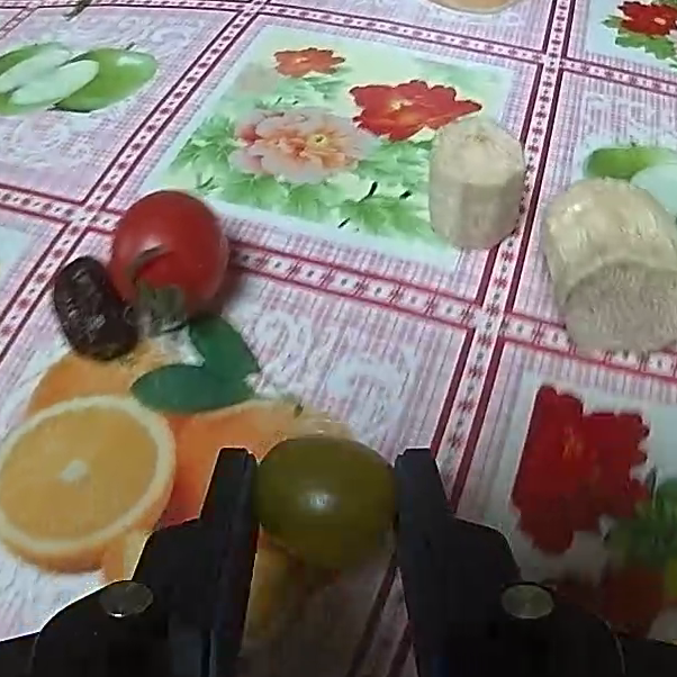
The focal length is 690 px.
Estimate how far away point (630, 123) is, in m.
0.212
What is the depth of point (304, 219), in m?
0.194
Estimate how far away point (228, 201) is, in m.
0.200
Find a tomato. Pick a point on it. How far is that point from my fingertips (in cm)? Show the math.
Where the fingertips would meet: at (322, 481), depth ≈ 12.9 cm
Tomato: at (169, 249), depth ≈ 15.7 cm
Forward = object depth - fingertip depth = 15.7 - 12.9 = 2.8 cm
Right of the fingertips ≈ -3.5 cm
Down from the fingertips ≈ -4.6 cm
Distance = √(forward² + right² + down²) = √(2.8² + (-3.5)² + (-4.6)²) = 6.4 cm
